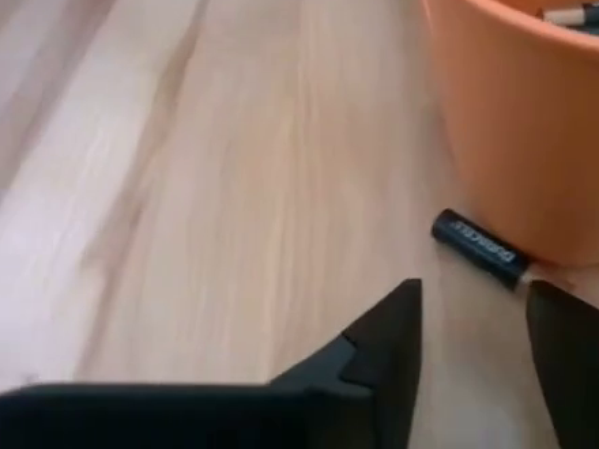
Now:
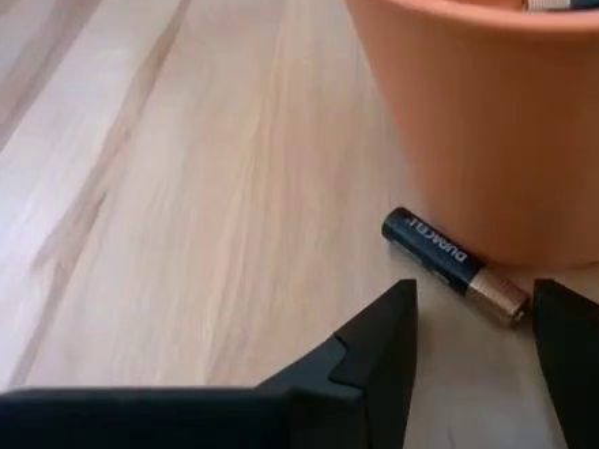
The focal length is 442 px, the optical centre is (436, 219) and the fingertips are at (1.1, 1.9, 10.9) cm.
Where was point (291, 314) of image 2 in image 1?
[349, 306]
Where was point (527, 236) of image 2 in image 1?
[572, 232]
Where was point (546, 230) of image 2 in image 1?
[590, 227]
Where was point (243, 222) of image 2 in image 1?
[290, 220]
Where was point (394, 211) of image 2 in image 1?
[441, 213]
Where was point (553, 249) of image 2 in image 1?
[591, 248]
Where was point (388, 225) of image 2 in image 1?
[438, 226]
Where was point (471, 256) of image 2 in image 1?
[519, 256]
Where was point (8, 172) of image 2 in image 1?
[43, 174]
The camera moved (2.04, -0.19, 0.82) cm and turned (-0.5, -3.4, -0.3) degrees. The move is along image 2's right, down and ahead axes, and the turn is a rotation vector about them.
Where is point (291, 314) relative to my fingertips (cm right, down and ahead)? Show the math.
Match in image 1: (349, 306)
Lens distortion: small
Corrected for the turn = (349, 306) rotated by (0.5, 3.4, 0.3) degrees = (376, 301)
Disparity in x = 376 - 291 = 85 px
Pixels from centre = 376 - 436 = -60 px
Depth = (focal length × move right - pixels from centre × move ahead) / disparity = (442 × 2.04 - (-60) × 0.82) / 85 = (901.68 - (-49.2)) / 85 = 950.88 / 85 = 11.2 cm
Right of the camera = (x - centre x) × depth / focal length = (291 - 436) × 11.2 / 442 = -3.7 cm
Down from the camera = (y - centre y) × depth / focal length = (314 - 219) × 11.2 / 442 = 2.4 cm
From the fingertips = (right, down, depth) - fingertips = (-3.7, 2.4, 11.2) - (1.1, 1.9, 10.9) = (-4.8, 0.5, 0.3) cm
If I closed now, would that point be between the fingertips? maybe
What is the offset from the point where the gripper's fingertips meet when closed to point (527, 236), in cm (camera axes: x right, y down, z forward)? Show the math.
Match in image 1: (572, 232)
Lens distortion: small
Corrected for the turn = (572, 232) rotated by (0.5, 3.4, 0.3) degrees = (601, 229)
Disparity in x = 601 - 527 = 74 px
Pixels from centre = 601 - 436 = 165 px
Depth = (focal length × move right - pixels from centre × move ahead) / disparity = (442 × 2.04 - 165 × 0.82) / 74 = (901.68 - 135.3) / 74 = 766.38 / 74 = 10.4 cm
Right of the camera = (x - centre x) × depth / focal length = (527 - 436) × 10.4 / 442 = 2.1 cm
Down from the camera = (y - centre y) × depth / focal length = (236 - 219) × 10.4 / 442 = 0.4 cm
From the fingertips = (right, down, depth) - fingertips = (2.1, 0.4, 10.4) - (1.1, 1.9, 10.9) = (1.0, -1.5, -0.5) cm
If I closed now, would that point be between the fingertips? maybe
